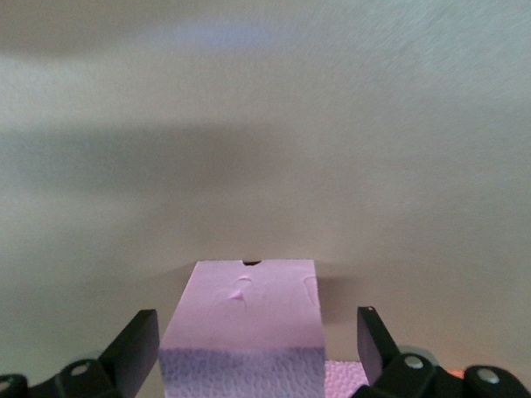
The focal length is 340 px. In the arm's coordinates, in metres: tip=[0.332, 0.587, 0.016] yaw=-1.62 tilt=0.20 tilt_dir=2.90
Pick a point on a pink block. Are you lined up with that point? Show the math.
Pink block: at (244, 315)
Spot straight below the gripper: (258, 312)
Gap right in the image ≈ -0.003 m
Gap up in the image ≈ 0.018 m
Image right, in the arm's axes = (cos(yaw), sin(yaw)) = (cos(-1.62), sin(-1.62)) = (-0.049, -0.999)
Image up, in the arm's axes = (-sin(yaw), cos(yaw)) = (0.999, -0.049)
Move = gap right × image right + gap up × image up = -0.003 × (-0.049, -0.999) + 0.018 × (0.999, -0.049) = (0.018, 0.002) m
Target = tip + move = (0.332, 0.587) + (0.018, 0.002) = (0.350, 0.589) m
Length of the move = √(0.018² + 0.002²) = 0.018 m
Lined up (within 0.02 m)? 0.018 < 0.02, so yes
